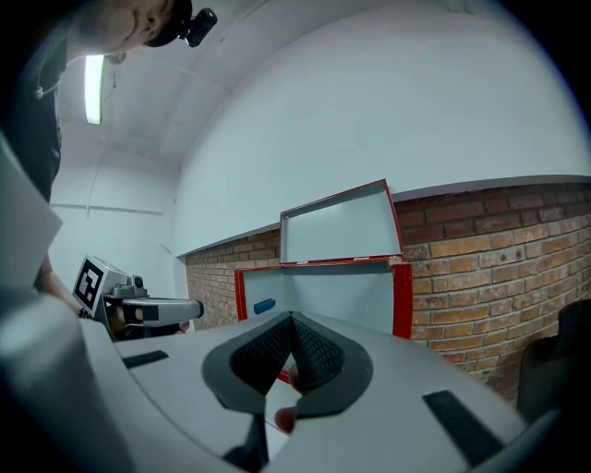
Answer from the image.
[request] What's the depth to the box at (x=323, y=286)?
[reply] About 35.4 centimetres.
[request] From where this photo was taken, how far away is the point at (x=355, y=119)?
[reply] About 38.4 centimetres.
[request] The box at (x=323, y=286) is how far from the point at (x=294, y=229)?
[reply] About 22.1 centimetres.
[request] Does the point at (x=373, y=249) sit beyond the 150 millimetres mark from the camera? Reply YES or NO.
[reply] YES.
